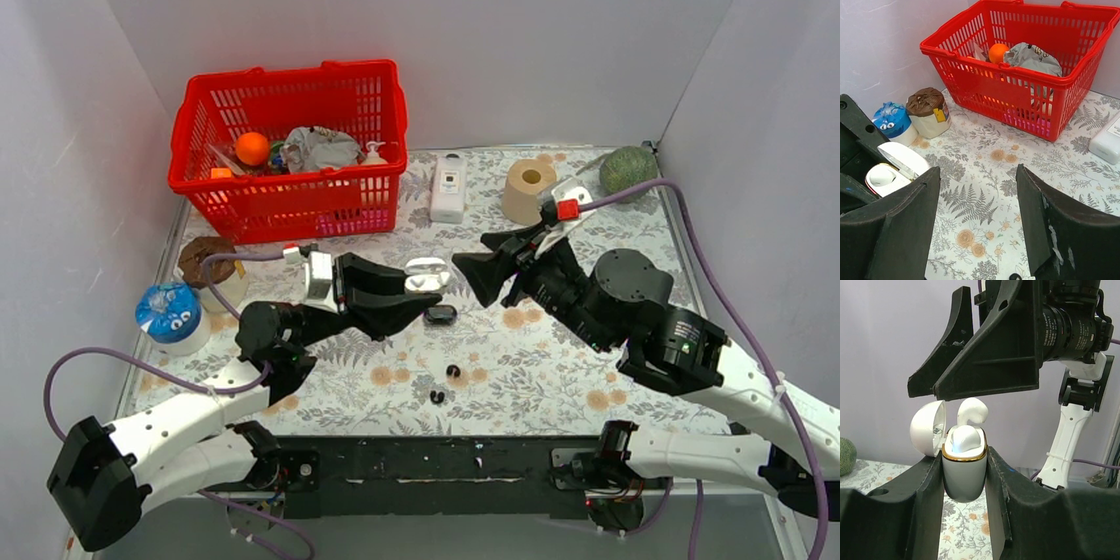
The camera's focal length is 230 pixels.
What depth would a depth sensor at the camera report for the white earbud at (962, 437)? Give it in centimeters.
approx. 11.0cm
What depth would a depth sensor at the camera report for the lid at (927, 433)? Give it in centimeters.
approx. 11.0cm
What depth would a depth sensor at the camera report for the white charging case at (963, 474)? Give it in centimeters.
approx. 10.7cm
What depth would a depth sensor at the camera report for the point at (1078, 295)? Give it in centimeters.
approx. 23.8cm
What depth would a depth sensor at the camera report for the point at (1090, 313)? Give it in centimeters.
approx. 26.1cm
What depth would a depth sensor at the camera report for the point at (842, 335)? Give it in centimeters.
approx. 70.0cm
Measured from the camera, is the point at (1116, 421) farther than the point at (1046, 348)?
yes
